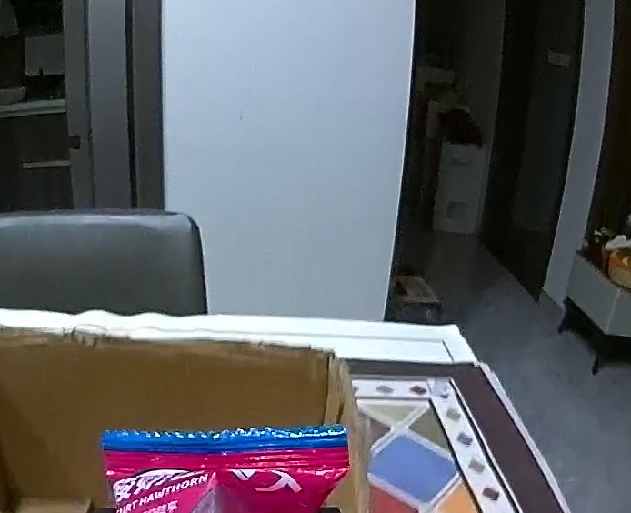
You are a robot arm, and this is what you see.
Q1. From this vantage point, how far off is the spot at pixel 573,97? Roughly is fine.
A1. 245 centimetres

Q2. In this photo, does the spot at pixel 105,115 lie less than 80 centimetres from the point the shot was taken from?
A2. No

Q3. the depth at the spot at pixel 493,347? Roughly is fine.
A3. 223 centimetres

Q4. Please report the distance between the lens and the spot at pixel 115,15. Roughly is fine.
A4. 131 centimetres

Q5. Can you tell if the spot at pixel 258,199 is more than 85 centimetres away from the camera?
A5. Yes

